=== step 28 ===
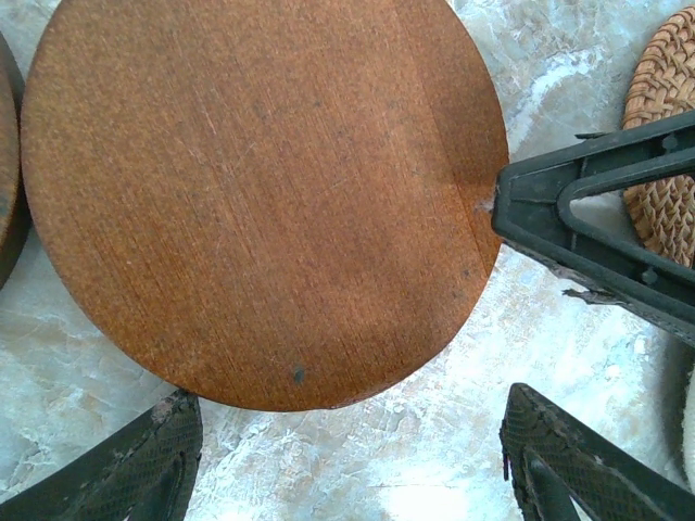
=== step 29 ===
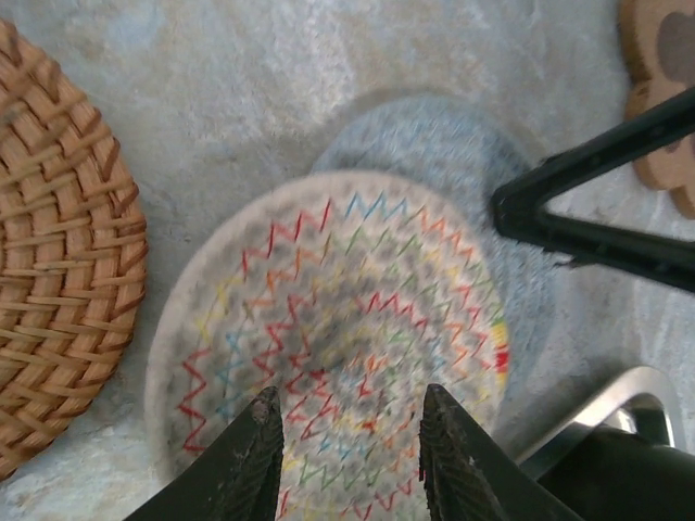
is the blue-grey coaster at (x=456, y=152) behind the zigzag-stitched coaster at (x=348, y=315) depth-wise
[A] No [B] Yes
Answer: B
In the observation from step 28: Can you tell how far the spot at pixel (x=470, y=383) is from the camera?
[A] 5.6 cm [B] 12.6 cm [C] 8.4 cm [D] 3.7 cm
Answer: B
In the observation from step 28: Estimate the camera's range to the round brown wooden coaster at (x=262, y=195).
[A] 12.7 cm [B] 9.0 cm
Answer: B
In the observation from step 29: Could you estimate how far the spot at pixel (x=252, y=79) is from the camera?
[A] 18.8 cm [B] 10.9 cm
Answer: B
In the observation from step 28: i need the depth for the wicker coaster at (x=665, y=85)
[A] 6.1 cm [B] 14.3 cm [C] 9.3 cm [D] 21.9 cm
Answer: B
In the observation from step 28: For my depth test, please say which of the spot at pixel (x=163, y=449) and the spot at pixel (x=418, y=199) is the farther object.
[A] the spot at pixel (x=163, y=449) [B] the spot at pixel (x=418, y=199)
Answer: B
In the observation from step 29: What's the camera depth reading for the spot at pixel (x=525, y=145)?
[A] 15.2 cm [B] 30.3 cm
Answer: A
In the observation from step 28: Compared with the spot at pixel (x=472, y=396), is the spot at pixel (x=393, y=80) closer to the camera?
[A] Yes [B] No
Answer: A
